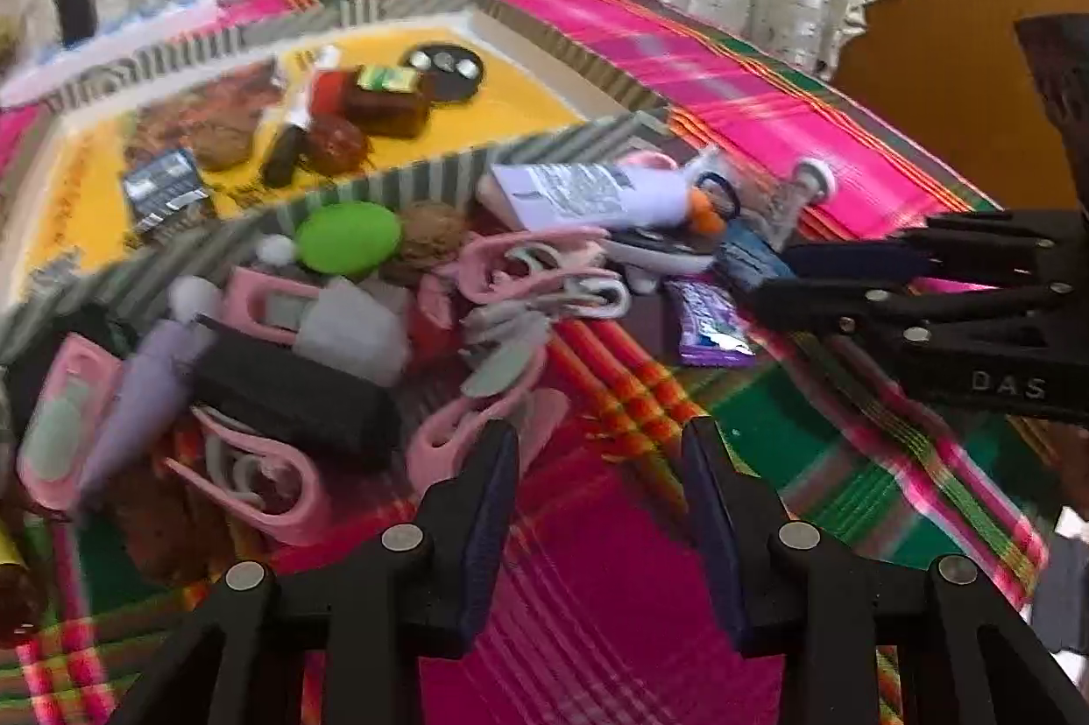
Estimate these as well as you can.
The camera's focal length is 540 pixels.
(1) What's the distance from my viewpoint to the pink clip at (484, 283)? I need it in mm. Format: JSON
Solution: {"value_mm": 164}
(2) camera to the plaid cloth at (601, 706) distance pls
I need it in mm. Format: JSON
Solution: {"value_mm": 98}
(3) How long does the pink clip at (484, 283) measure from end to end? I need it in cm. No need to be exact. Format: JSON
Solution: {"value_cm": 5}
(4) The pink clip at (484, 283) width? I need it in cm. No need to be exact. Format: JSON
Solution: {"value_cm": 2}
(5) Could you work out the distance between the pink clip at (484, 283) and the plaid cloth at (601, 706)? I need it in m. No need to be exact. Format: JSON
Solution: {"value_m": 0.12}
